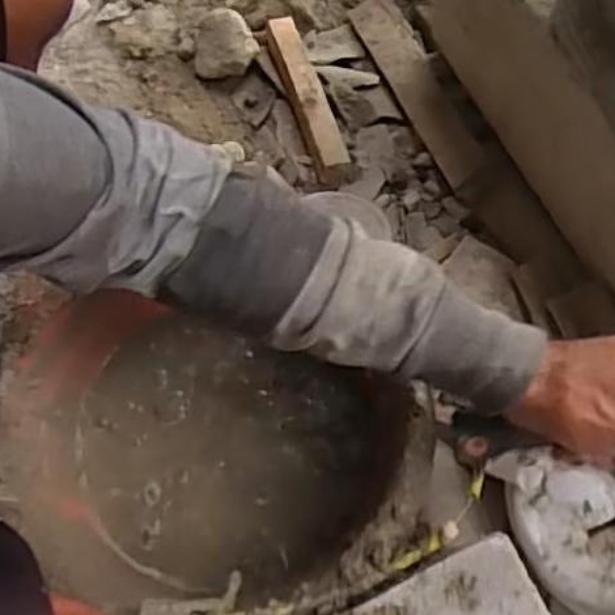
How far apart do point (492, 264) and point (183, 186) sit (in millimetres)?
391

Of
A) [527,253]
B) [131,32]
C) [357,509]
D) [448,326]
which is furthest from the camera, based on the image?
[131,32]

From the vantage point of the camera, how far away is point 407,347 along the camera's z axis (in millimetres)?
418

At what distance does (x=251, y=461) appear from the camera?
23.94 inches

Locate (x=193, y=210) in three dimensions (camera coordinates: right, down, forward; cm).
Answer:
(-5.9, -5.1, 40.2)

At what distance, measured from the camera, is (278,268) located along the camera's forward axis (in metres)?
0.409

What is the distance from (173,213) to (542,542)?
0.387 m

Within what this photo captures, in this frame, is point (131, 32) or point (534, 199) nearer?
point (534, 199)

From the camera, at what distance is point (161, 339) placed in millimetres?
634

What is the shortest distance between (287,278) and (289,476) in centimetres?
23.6

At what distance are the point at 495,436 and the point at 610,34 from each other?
0.869 ft

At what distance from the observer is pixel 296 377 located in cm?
61.1

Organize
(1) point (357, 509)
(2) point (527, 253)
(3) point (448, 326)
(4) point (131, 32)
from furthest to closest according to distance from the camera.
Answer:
(4) point (131, 32)
(2) point (527, 253)
(1) point (357, 509)
(3) point (448, 326)

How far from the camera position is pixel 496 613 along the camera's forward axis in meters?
0.451

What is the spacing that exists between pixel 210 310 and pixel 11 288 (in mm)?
411

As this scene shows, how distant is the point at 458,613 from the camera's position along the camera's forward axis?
0.453 m

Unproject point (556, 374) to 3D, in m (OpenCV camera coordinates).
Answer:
(0.131, 0.034, 0.413)

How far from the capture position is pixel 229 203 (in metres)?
0.406

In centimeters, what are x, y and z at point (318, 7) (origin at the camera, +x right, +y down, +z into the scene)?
(1.2, -34.1, 84.3)

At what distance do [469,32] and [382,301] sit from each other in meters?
0.391

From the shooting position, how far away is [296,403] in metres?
0.609

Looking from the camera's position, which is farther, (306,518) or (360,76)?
(360,76)
